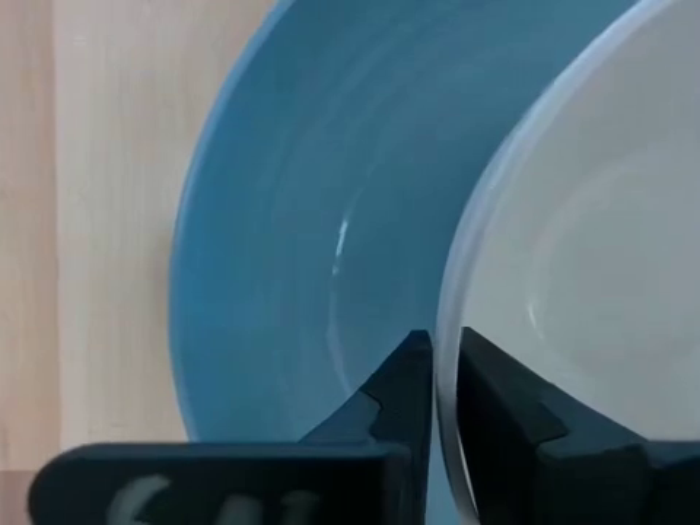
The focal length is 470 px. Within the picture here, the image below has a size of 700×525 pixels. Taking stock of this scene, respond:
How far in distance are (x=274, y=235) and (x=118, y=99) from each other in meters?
0.060

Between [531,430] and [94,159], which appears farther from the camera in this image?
[94,159]

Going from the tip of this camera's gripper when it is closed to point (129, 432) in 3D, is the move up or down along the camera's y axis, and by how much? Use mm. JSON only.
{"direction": "down", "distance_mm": 34}

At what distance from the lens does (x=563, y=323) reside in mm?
122

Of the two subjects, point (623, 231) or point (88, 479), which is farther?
point (623, 231)

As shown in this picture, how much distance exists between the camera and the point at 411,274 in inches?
5.70

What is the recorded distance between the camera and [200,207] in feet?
0.398

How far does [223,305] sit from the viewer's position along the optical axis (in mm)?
132

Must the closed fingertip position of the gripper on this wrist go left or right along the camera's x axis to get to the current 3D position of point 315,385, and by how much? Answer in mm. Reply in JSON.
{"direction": "left", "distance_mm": 31}

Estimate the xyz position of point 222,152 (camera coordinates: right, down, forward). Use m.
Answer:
(-0.031, -0.027, 0.118)

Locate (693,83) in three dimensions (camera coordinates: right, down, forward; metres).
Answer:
(0.077, -0.040, 0.098)

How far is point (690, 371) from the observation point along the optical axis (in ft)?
0.407

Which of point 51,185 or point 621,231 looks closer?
point 621,231

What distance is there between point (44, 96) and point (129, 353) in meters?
0.078

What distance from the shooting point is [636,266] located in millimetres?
119

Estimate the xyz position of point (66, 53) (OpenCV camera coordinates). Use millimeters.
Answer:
(-78, -58, 139)

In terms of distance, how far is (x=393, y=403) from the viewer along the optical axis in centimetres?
6.9

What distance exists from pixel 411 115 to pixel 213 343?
84mm

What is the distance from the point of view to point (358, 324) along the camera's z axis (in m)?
0.146

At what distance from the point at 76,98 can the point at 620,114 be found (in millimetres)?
144

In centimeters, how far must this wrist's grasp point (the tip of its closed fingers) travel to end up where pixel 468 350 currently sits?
1.9

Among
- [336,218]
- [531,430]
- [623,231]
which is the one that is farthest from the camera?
[336,218]

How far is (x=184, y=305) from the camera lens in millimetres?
126

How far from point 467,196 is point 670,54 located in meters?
0.062

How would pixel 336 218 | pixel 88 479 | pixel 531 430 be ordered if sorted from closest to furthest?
1. pixel 88 479
2. pixel 531 430
3. pixel 336 218

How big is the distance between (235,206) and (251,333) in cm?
3.6

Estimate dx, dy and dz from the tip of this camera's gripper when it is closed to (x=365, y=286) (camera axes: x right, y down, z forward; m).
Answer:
(-0.016, -0.013, 0.037)
